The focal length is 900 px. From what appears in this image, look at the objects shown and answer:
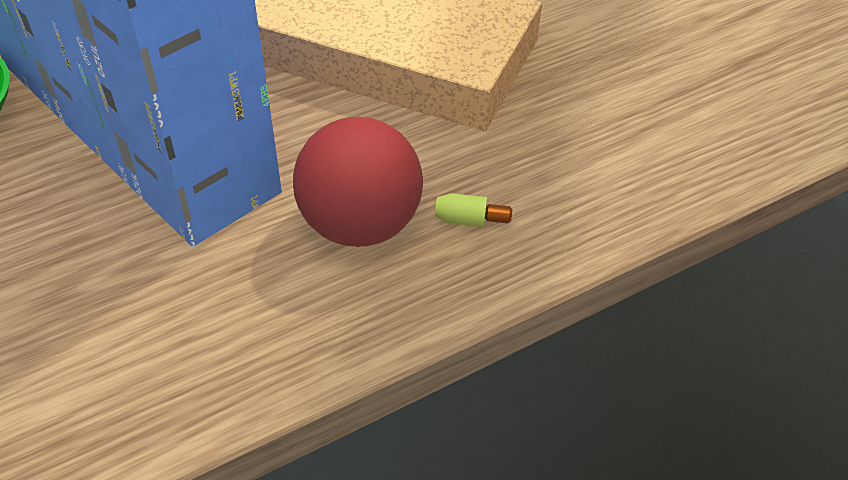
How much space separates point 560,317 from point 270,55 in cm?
24.3

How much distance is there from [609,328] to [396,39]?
3.754 feet

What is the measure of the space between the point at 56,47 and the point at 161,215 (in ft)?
0.324

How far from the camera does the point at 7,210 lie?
1.571 ft

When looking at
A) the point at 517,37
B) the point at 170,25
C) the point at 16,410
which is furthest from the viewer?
the point at 517,37

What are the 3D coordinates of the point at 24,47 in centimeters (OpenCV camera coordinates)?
(-22.2, -10.7, 50.0)

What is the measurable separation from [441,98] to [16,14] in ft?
0.767

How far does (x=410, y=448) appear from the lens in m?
1.427

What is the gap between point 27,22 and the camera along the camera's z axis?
0.470 metres

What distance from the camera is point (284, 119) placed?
0.531 meters

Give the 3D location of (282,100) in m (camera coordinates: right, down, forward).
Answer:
(-0.085, -0.084, 0.542)

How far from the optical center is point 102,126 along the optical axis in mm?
469

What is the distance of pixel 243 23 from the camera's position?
401 millimetres

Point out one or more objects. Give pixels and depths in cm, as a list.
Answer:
- plug (470,210): 46.7 cm

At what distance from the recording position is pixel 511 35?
0.538 meters

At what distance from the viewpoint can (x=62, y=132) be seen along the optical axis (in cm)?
52.0

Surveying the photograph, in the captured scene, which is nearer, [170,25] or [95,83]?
[170,25]

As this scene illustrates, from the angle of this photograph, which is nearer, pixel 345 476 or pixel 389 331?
pixel 389 331
